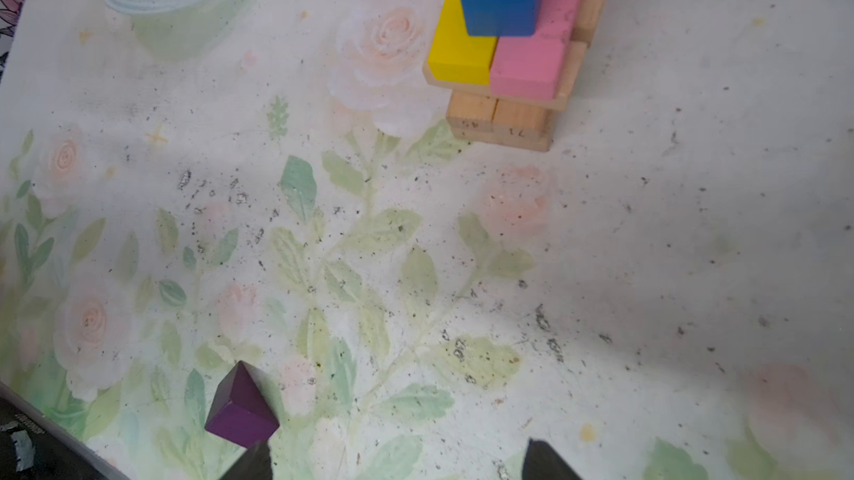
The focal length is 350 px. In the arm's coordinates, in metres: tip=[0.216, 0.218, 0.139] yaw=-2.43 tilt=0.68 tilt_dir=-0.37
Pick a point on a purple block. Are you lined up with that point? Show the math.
Purple block: pixel (240, 416)
Spot straight below the gripper: (470, 373)
Offset right in the image ≈ -0.154 m
Offset up in the image ≈ -0.031 m
Image right, in the arm's axes = (cos(yaw), sin(yaw)) = (cos(-2.43), sin(-2.43)) = (-0.757, -0.653)
Image up, in the arm's axes = (-sin(yaw), cos(yaw)) = (0.653, -0.757)
Move = offset right · image right + offset up · image up = -0.154 · (-0.757, -0.653) + (-0.031) · (0.653, -0.757) = (0.096, 0.124) m
New position = tip + move = (0.216, 0.218) + (0.096, 0.124) = (0.312, 0.342) m
Length of the move = √(0.096² + 0.124²) = 0.157 m
Lined up (within 0.02 m)? 0.157 ≥ 0.02, so no
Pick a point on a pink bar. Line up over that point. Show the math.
Pink bar: pixel (528, 60)
Spot straight below the gripper: (470, 373)
Offset right in the image ≈ 0.040 m
Offset up in the image ≈ 0.136 m
Image right, in the arm's axes = (cos(yaw), sin(yaw)) = (cos(-2.43), sin(-2.43)) = (-0.757, -0.653)
Image up, in the arm's axes = (-sin(yaw), cos(yaw)) = (0.653, -0.757)
Move = offset right · image right + offset up · image up = 0.040 · (-0.757, -0.653) + 0.136 · (0.653, -0.757) = (0.059, -0.129) m
New position = tip + move = (0.216, 0.218) + (0.059, -0.129) = (0.275, 0.089) m
Length of the move = √(0.059² + (-0.129)²) = 0.142 m
Already lined up (within 0.02 m)? 0.142 ≥ 0.02, so no
